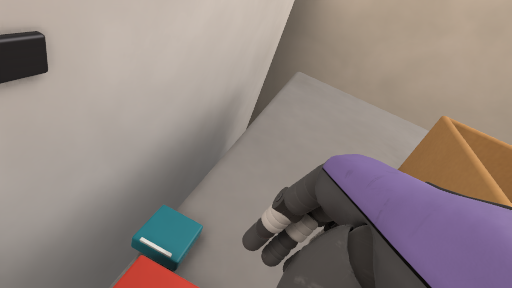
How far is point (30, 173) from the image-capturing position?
1.046ft

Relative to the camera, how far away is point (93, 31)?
0.31 meters

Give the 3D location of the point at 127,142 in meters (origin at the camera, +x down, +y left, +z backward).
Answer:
(-0.003, 0.225, -0.480)

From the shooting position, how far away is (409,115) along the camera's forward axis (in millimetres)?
1428

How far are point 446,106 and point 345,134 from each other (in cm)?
99.0

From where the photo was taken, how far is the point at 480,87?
1274mm

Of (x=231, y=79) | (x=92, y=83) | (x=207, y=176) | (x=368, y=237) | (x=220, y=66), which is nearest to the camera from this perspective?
(x=368, y=237)

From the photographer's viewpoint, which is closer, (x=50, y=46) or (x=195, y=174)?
(x=50, y=46)

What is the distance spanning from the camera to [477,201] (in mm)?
67

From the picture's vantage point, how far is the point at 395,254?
62mm

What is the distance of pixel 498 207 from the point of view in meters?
0.06

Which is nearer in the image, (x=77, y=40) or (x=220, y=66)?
(x=77, y=40)

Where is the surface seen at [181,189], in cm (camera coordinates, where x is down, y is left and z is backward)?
(15.3, 25.1, -92.2)

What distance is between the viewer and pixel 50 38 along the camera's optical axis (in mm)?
267

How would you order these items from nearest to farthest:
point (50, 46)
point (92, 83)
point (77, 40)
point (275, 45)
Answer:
1. point (50, 46)
2. point (77, 40)
3. point (92, 83)
4. point (275, 45)

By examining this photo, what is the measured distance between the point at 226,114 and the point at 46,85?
73.9 cm

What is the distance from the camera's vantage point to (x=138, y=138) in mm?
509

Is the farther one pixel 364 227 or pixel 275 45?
pixel 275 45

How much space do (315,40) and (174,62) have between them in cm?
108.7

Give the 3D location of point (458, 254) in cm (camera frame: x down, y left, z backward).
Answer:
(2.1, -3.9, -5.3)

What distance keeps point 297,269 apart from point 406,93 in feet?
5.02

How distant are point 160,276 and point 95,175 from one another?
0.29m

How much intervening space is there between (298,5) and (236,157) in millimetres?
1172
